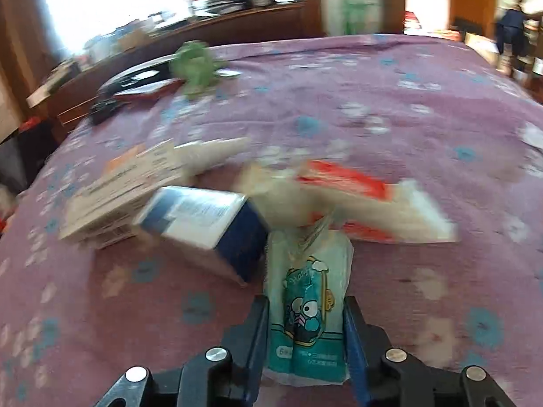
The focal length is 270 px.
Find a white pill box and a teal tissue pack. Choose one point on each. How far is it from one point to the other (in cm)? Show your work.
White pill box: pixel (218, 230), depth ~ 12.3 cm
Teal tissue pack: pixel (308, 268), depth ~ 11.2 cm
Difference in the image plane ~ 4.5 cm
Depth difference = 12.3 - 11.2 = 1.1 cm
Distance = sqrt(difference in the image plane**2 + depth difference**2) = sqrt(4.5**2 + 1.1**2) = 4.6 cm
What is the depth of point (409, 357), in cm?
7.4
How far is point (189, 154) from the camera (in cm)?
19.6
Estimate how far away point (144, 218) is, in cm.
14.8
